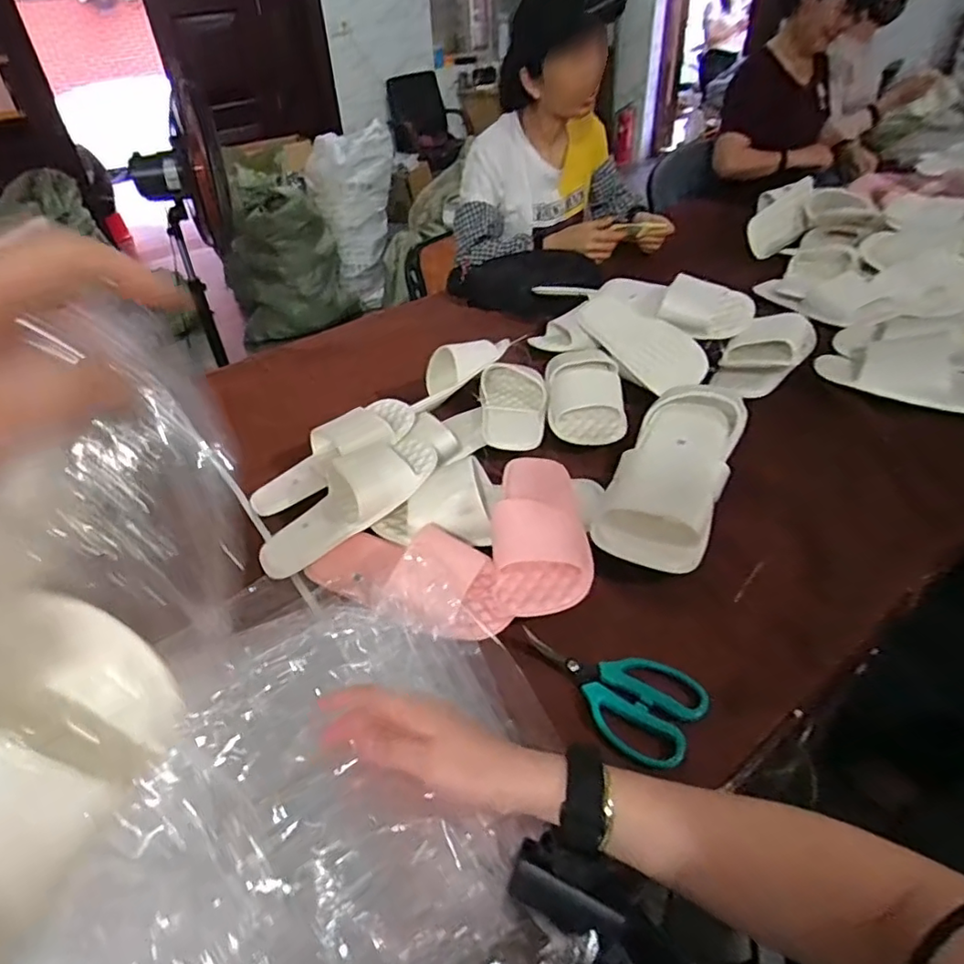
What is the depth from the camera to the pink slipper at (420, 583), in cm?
58.2
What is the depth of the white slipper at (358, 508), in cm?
66.0
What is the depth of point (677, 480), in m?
0.637
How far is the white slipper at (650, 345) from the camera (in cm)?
88.0
